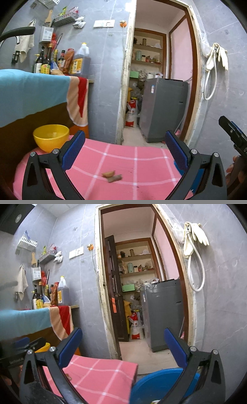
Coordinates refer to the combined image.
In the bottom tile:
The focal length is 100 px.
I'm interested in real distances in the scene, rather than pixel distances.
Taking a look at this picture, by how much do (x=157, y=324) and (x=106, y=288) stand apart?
702 millimetres

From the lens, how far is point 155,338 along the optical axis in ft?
3.348

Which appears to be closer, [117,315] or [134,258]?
[117,315]

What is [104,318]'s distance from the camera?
2.389 feet

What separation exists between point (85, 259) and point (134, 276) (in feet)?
4.582

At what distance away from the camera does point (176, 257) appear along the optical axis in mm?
697

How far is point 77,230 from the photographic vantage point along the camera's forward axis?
742 millimetres

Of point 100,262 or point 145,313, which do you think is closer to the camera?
point 100,262

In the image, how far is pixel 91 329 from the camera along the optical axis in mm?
741

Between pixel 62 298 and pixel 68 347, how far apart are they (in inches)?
25.22

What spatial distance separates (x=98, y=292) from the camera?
723 mm

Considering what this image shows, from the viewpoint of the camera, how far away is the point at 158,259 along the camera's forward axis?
1.723 m

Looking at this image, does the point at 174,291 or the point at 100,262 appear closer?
the point at 100,262

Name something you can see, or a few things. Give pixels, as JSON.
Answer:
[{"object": "blue trash bucket", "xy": [156, 384]}, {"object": "grey wall", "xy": [223, 311]}]

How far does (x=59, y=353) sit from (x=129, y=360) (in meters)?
1.138

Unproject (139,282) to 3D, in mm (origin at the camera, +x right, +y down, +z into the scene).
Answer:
(369, -416, 1955)

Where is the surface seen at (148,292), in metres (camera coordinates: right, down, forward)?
(0.295, -0.108, 1.009)

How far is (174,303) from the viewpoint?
981 millimetres
